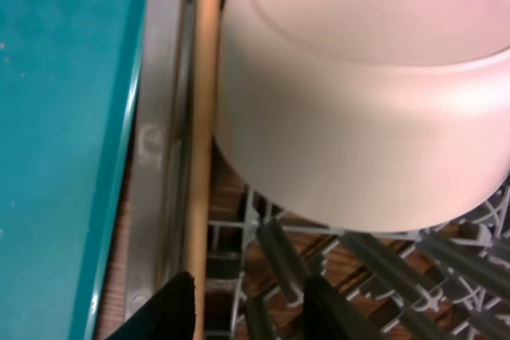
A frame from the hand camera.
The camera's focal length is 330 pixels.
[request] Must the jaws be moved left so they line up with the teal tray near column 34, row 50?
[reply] Yes
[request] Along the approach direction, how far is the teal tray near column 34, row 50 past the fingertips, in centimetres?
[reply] 11.2
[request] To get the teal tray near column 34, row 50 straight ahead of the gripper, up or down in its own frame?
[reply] up
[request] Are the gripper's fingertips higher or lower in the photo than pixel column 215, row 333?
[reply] Higher
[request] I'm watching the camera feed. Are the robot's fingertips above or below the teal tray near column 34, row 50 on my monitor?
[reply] Below
